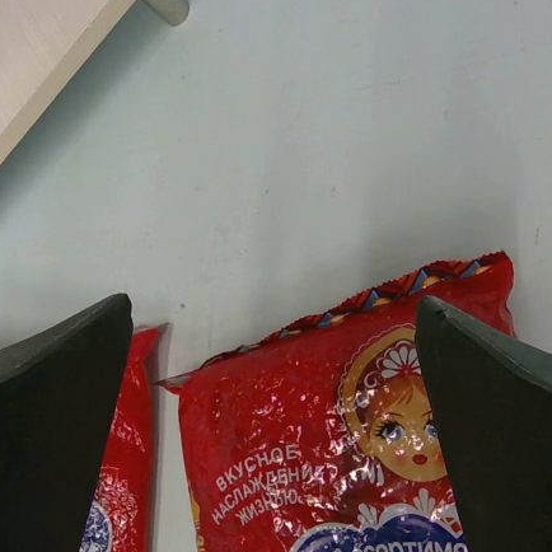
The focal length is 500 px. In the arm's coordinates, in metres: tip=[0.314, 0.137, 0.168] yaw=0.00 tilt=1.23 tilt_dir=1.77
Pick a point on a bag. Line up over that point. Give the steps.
Bag: at (310, 444)
Where the gripper would land: (382, 341)
Gap right in the picture: about -0.038 m
Gap up in the picture: about -0.048 m
Picture right, in the arm's axes = (cos(yaw), sin(yaw)) = (cos(0.00), sin(0.00)) = (1.000, 0.000)
Picture up, in the arm's axes = (-sin(yaw), cos(yaw)) = (0.000, 1.000)
Move = gap right * picture right + gap up * picture up = -0.038 * (1.000, 0.000) + (-0.048) * (0.000, 1.000) = (-0.038, -0.048) m
Target = tip + move = (0.314, 0.137) + (-0.038, -0.048) = (0.276, 0.089) m
Length of the move = sqrt((-0.038)^2 + (-0.048)^2) = 0.061 m
Lined up already (within 0.02 m)? 0.061 >= 0.02, so no
